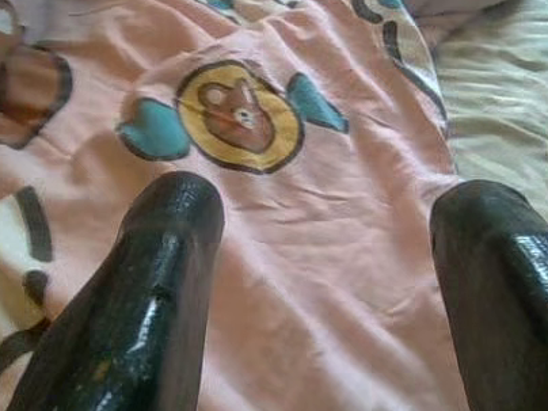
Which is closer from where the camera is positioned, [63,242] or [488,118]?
[63,242]

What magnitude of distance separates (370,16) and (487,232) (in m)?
0.356

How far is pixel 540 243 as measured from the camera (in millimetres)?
73

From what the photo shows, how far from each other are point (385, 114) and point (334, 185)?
0.072m

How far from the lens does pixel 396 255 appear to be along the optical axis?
294 mm

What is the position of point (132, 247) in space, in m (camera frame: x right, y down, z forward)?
(-0.020, 0.006, 0.076)

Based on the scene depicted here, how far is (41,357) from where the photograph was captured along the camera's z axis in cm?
6.5

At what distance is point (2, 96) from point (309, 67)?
0.224 m

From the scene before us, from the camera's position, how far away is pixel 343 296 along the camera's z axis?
0.903ft

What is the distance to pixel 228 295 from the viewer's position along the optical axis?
0.252 m

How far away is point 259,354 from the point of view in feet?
0.787

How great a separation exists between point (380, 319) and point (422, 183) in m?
0.092

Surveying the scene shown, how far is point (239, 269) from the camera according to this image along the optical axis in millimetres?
259

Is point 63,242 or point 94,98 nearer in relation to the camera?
point 63,242

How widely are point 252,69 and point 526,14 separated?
41.3cm

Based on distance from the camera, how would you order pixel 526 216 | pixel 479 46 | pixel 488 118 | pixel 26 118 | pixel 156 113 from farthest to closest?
pixel 479 46 → pixel 488 118 → pixel 26 118 → pixel 156 113 → pixel 526 216

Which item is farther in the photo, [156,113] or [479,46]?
[479,46]

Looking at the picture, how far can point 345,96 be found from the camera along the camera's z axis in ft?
1.184

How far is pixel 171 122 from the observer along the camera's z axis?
0.970 ft

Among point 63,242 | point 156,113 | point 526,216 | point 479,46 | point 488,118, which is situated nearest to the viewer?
point 526,216

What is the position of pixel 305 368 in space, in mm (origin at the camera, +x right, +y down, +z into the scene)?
(14, 71, 241)

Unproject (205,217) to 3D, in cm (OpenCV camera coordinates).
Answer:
(-1.2, 0.2, 9.5)

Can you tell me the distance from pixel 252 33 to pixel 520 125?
0.234 m
